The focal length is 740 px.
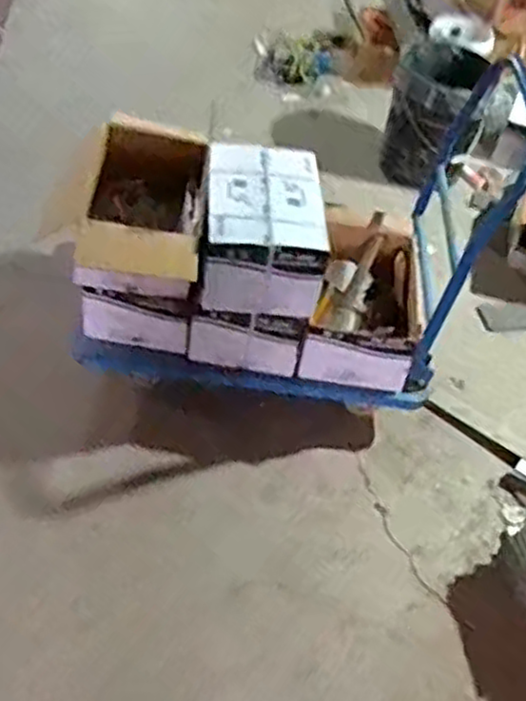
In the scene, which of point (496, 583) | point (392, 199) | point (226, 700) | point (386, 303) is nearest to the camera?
point (226, 700)

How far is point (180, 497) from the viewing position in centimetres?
169.1

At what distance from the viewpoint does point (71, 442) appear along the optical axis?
2.09m

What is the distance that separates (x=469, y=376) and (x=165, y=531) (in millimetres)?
944

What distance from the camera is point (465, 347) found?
211.8 centimetres

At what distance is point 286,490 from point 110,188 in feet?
2.67

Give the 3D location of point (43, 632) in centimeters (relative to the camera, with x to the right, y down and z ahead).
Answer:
(-43.8, 55.9, 154.2)

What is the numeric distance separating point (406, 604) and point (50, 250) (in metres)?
1.30

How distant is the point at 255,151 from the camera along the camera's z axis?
1.65m

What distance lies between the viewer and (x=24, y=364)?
2.06m

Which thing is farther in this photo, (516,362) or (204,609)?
(516,362)

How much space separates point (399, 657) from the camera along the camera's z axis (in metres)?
1.52

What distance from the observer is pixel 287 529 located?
168.4 centimetres

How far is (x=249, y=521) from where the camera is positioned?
1671mm

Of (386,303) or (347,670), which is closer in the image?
(347,670)

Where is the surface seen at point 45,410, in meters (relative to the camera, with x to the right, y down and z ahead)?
(-0.607, 0.164, 2.091)

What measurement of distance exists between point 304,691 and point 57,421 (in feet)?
3.27

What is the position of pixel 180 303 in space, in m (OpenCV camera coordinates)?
(-0.180, -0.103, 1.607)

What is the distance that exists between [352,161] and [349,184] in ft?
0.41

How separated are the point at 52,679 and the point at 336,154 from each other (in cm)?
192.1

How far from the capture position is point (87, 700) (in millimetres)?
1493

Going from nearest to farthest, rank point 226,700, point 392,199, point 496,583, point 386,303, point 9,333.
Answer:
point 226,700
point 496,583
point 386,303
point 9,333
point 392,199

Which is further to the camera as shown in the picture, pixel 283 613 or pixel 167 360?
pixel 167 360
